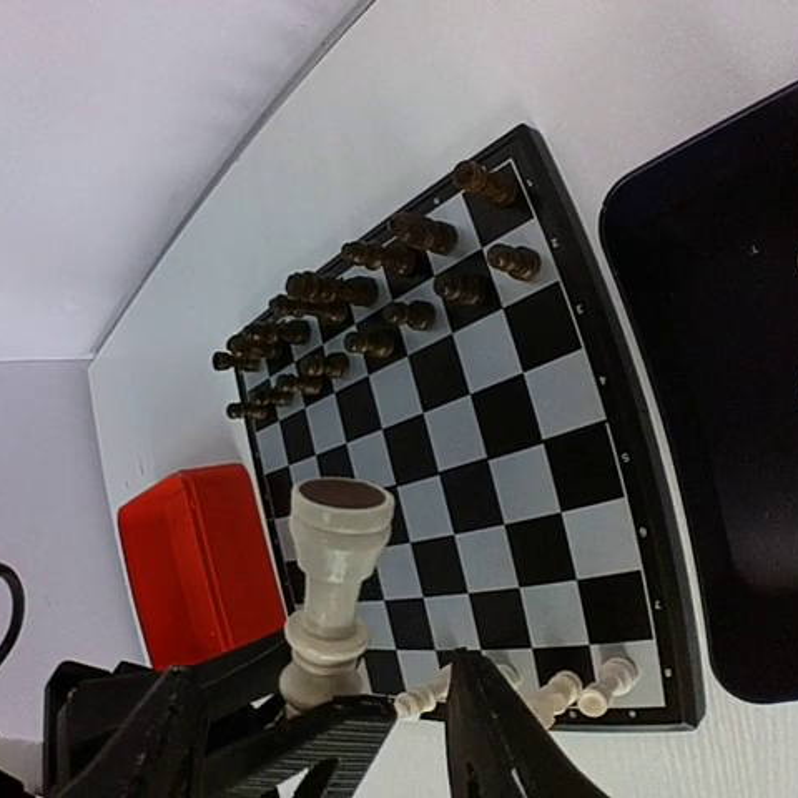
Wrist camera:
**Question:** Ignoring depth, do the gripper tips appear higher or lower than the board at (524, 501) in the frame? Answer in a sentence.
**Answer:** In the frame, the gripper tips appear lower than the board at (524, 501).

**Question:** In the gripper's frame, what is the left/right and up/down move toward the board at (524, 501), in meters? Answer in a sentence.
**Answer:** In the end effector's frame, pointing the fingers straight at the board at (524, 501) calls for a shift of 0.092 meters to the right and 0.064 meters down.

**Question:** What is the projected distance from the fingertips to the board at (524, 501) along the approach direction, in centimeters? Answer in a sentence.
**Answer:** The along-axis distance from the fingertips to the board at (524, 501) works out to 14.1 centimeters.

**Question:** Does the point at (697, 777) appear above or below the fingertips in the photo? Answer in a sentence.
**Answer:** The point at (697, 777) appears below the fingertips in the photo.

